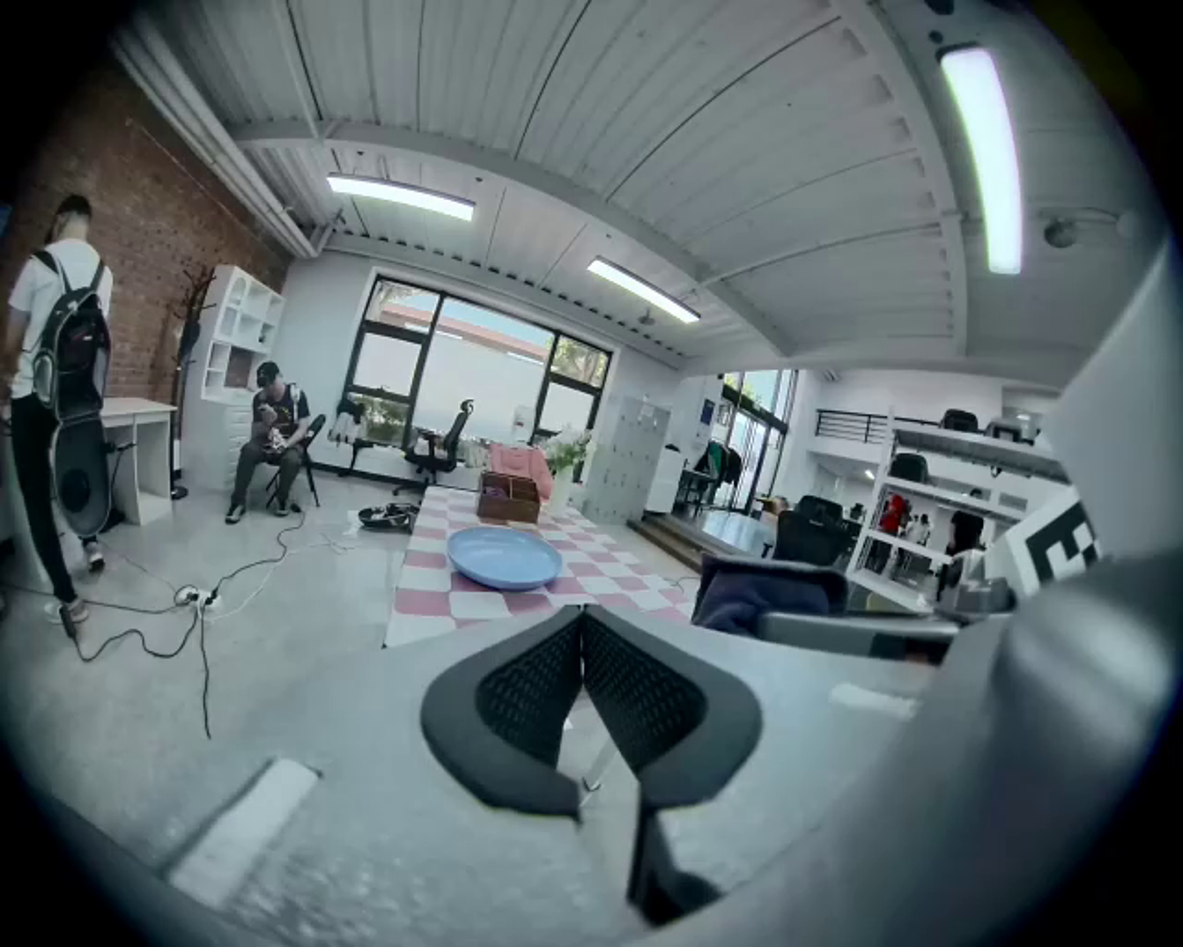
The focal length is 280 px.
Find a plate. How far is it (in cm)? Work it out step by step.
Location: (500, 557)
Edge pixels: (451, 559), (561, 559)
Span in the image = 561 - 451 = 110 px
Actual span: about 23.7 cm
Distance = focal length * actual span / span in the image = 280 * 23.7 / 110 = 60.3 cm
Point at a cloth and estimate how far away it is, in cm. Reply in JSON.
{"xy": [507, 459], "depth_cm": 272.7}
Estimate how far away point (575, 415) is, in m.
4.239
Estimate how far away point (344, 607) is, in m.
1.065
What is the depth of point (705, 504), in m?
4.899
